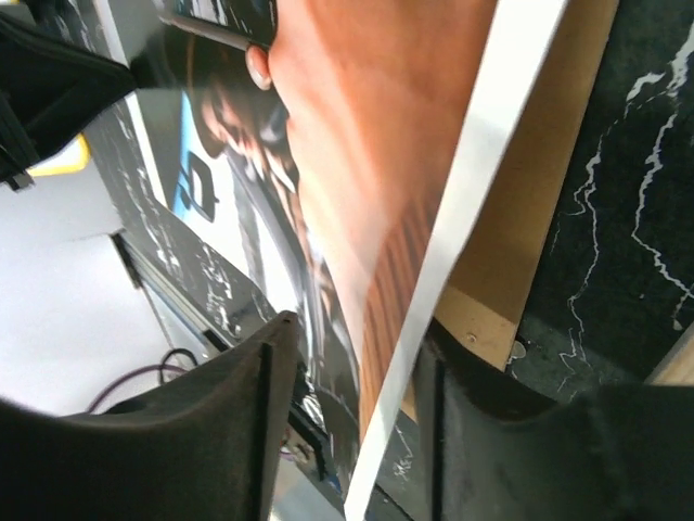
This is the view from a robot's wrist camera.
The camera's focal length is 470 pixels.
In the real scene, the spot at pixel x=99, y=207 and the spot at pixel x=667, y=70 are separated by 65.7 cm, point to point.
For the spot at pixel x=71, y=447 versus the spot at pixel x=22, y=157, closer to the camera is the spot at pixel x=71, y=447.
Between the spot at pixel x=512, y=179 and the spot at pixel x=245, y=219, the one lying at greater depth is the spot at pixel x=245, y=219.
